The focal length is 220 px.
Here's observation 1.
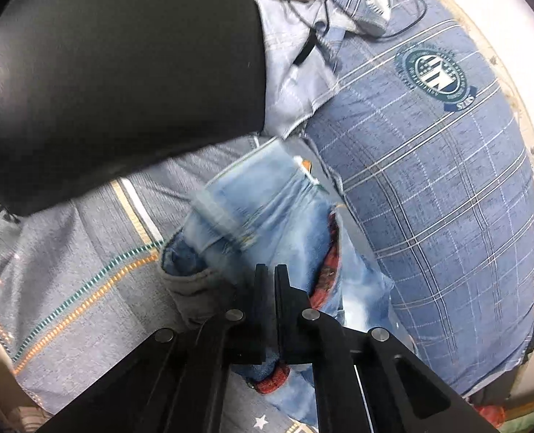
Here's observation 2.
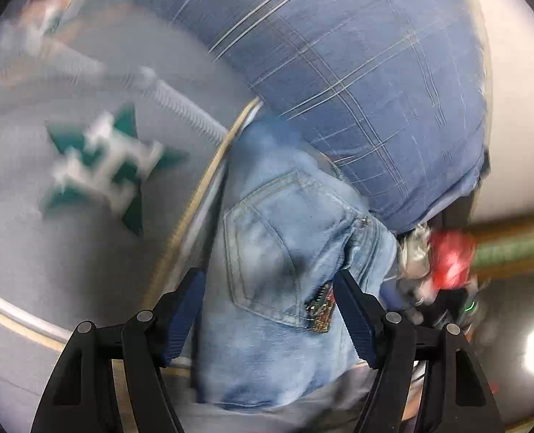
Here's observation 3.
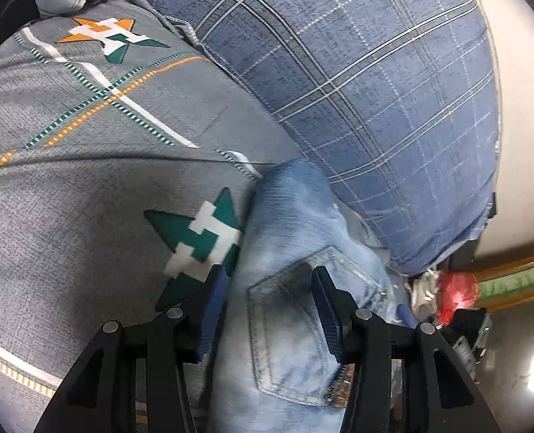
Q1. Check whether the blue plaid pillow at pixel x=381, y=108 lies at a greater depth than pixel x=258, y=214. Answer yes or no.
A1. Yes

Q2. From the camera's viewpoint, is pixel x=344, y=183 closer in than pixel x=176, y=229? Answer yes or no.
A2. No

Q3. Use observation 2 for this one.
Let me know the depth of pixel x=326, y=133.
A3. 14.5 in

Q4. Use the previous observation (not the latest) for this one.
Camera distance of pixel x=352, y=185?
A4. 19.1 in

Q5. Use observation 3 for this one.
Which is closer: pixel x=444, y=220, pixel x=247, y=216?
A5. Pixel x=247, y=216

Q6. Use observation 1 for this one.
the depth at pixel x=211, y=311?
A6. 5.9 in

